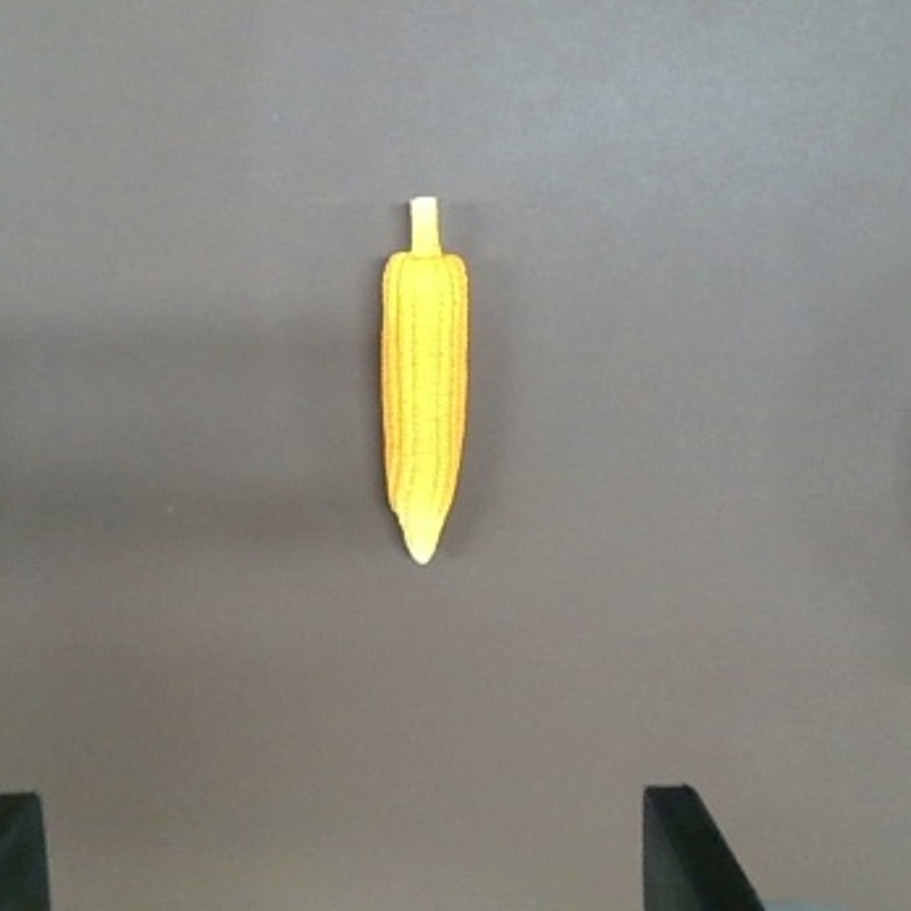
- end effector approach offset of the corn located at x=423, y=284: 16 inches
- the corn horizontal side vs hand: Right
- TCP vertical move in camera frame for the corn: Up
